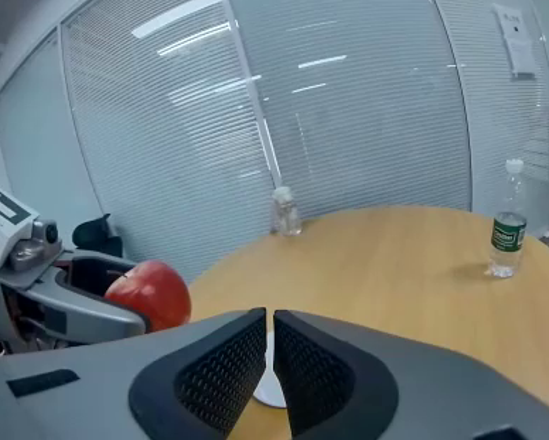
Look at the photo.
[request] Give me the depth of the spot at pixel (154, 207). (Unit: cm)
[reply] 105.0
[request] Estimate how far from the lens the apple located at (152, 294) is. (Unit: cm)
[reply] 14.9
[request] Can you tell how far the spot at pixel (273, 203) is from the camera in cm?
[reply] 77.7
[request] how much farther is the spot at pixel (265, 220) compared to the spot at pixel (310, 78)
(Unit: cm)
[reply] 23.3
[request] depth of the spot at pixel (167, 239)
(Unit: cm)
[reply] 111.2
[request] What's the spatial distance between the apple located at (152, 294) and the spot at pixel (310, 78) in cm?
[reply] 98.9
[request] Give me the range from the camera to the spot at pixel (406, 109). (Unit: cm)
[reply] 83.5
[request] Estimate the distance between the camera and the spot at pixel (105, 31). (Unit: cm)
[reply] 72.7
